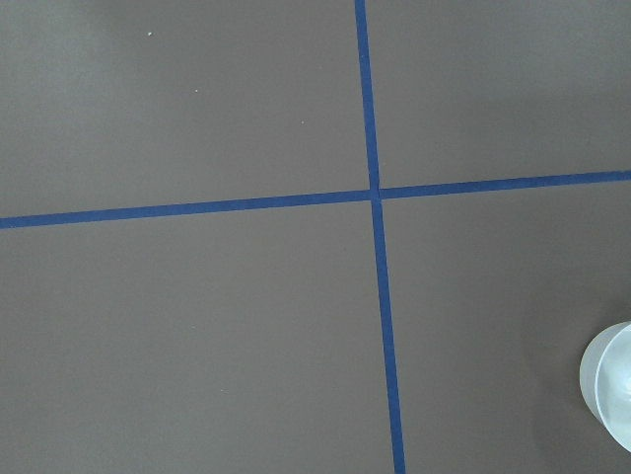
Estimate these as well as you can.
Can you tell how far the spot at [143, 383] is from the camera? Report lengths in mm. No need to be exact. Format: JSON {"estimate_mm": 413}
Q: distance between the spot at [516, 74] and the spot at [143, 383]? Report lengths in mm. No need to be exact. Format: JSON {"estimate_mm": 448}
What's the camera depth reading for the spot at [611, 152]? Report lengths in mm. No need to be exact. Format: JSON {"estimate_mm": 427}
